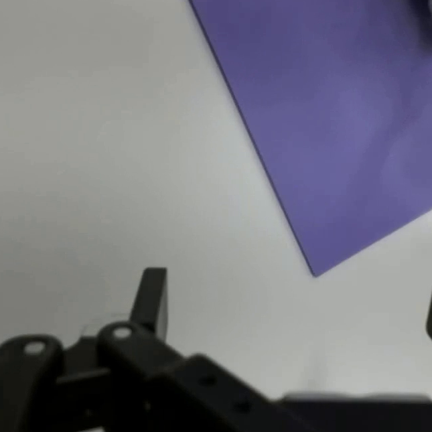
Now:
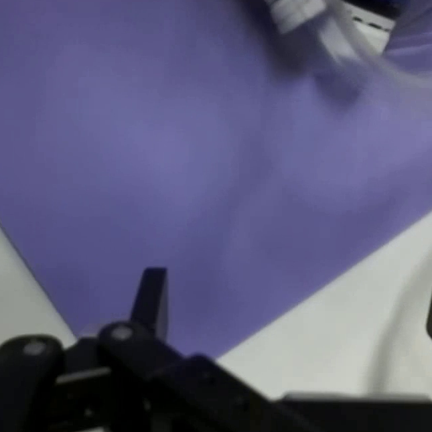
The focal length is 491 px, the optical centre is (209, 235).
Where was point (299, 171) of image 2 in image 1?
[431, 117]
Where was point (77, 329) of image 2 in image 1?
[282, 209]
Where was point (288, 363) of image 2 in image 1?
[407, 250]
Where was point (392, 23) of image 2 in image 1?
out of view
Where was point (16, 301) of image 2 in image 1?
[249, 187]
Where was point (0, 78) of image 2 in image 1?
[257, 39]
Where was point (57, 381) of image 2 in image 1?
on the gripper
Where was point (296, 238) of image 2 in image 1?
[423, 163]
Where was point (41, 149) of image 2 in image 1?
[276, 88]
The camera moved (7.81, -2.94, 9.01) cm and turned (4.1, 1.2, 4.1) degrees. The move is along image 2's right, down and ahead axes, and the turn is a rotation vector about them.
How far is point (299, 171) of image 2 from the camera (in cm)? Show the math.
Match in image 1: (431, 117)
Lens distortion: small
With the camera's turn undone = (431, 117) rotated by (-4.1, -1.2, -4.1) degrees = (408, 140)
Parallax in x = 408 − 299 = 109 px
Pixels from centre = 408 − 209 = 199 px
Depth = (focal length × move right − pixels from centre × move ahead) ÷ parallax = (491 × 7.81 − 199 × 9.01) ÷ 109 = (3834.71 − 1792.99) ÷ 109 = 2041.72 ÷ 109 = 18.7 cm
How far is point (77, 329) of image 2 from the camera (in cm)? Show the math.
Match in image 1: (282, 209)
Lens distortion: small
With the camera's turn undone = (282, 209) rotated by (-4.1, -1.2, -4.1) degrees = (271, 239)
Parallax in x = 271 − 77 = 194 px
Pixels from centre = 271 − 209 = 62 px
Depth = (focal length × move right − pixels from centre × move ahead) ÷ parallax = (491 × 7.81 − 62 × 9.01) ÷ 194 = (3834.71 − 558.62) ÷ 194 = 3276.09 ÷ 194 = 16.9 cm
